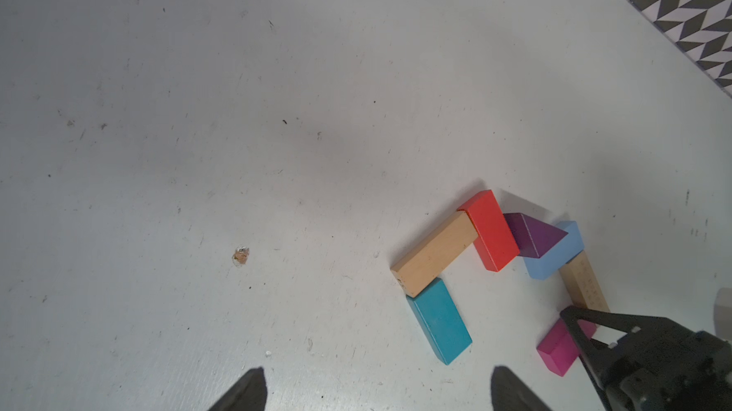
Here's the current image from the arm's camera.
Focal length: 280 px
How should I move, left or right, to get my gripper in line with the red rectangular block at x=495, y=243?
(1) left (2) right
2

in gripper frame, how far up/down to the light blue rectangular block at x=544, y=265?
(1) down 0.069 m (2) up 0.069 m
1

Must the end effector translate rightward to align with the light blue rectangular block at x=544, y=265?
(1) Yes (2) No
1

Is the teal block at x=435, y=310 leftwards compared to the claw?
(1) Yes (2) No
2

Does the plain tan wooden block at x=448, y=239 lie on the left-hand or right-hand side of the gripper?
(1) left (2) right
2

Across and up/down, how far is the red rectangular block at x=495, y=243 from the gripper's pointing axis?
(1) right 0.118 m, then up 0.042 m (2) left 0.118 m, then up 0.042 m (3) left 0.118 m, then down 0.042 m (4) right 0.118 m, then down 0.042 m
4

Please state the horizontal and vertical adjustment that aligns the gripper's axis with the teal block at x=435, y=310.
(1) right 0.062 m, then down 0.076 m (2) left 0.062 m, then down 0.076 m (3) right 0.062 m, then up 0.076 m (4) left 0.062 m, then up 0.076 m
1

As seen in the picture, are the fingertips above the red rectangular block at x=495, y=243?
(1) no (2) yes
1

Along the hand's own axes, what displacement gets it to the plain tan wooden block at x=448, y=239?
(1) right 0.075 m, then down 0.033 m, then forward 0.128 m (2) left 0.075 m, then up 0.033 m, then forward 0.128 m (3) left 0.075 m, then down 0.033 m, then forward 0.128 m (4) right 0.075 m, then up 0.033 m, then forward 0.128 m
1

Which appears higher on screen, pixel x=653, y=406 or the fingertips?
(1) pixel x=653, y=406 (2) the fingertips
2

